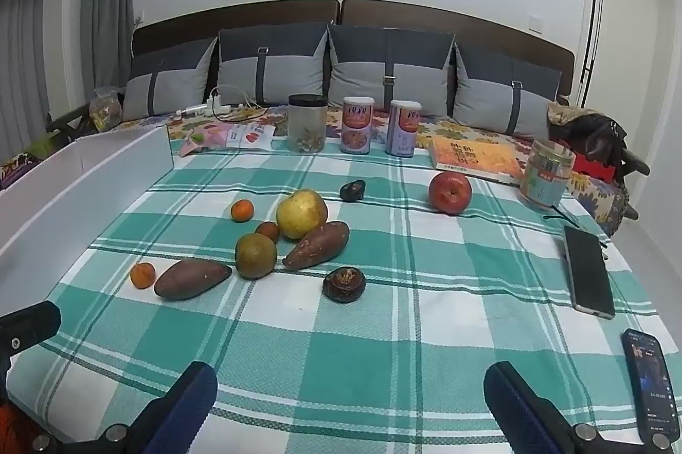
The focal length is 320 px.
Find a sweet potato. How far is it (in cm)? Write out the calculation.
Position in the image: (324, 240)
Edges: (309, 232), (324, 261)
Apparent size = √((324 − 309)² + (261 − 232)²) = 33 px
Actual size ≈ 3.6 cm
Depth = focal length × actual size ÷ apparent size = 320 × 3.6 ÷ 33 = 34.9 cm
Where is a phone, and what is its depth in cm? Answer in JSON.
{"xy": [588, 270], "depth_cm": 35.8}
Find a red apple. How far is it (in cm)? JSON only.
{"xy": [450, 191], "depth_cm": 44.4}
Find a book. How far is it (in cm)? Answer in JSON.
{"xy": [493, 161], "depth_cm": 61.4}
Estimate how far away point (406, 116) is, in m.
0.579
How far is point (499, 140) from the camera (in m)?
1.161
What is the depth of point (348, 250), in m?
0.382
